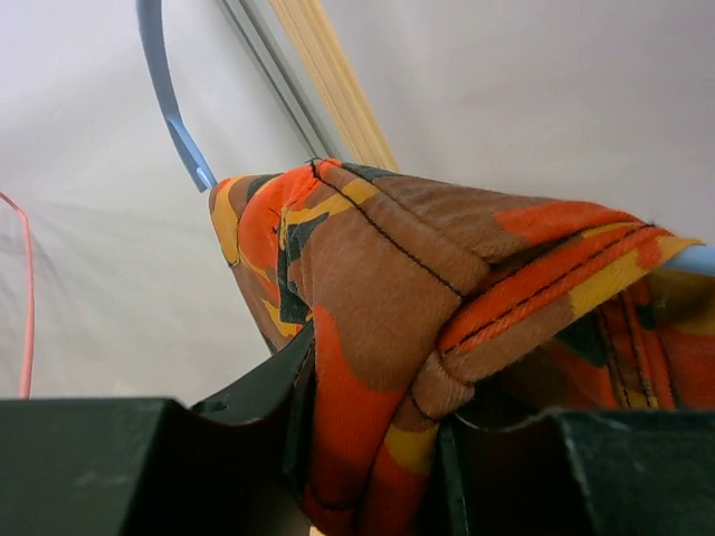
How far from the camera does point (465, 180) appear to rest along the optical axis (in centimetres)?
56.0

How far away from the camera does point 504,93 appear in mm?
445

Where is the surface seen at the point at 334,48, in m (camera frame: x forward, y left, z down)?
(0.386, 0.025, -0.196)

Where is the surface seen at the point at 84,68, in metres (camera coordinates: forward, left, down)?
(0.472, 0.305, -0.219)

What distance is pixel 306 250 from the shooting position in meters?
0.125

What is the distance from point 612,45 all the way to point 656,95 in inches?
2.22

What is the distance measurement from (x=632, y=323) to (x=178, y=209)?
0.550 m

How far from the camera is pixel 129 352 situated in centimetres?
53.0

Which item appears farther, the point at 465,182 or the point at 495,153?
the point at 465,182

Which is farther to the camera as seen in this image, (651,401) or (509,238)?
(651,401)

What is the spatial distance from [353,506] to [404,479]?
1.3 centimetres

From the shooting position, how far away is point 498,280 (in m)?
0.080

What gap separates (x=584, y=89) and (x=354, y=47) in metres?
0.267

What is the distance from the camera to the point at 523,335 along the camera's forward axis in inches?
3.01

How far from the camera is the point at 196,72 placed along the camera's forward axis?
1.809 feet

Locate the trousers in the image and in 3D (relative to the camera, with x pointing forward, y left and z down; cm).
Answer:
[380,280], at (8.9, -0.3, 0.2)

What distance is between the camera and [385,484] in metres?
0.081

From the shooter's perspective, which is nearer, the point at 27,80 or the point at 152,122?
the point at 27,80
